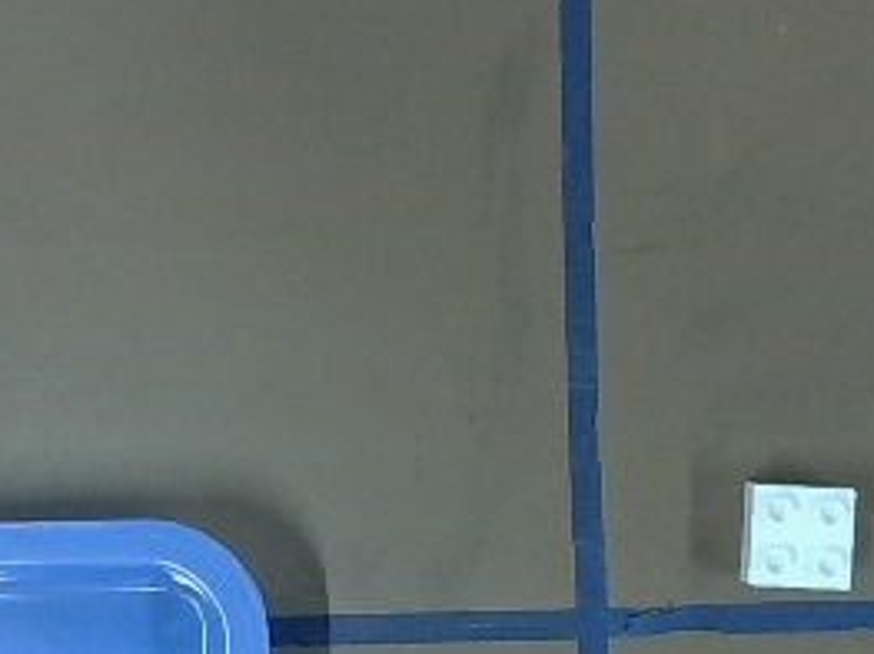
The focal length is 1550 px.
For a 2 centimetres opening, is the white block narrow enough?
No
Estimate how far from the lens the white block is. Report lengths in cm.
47.7
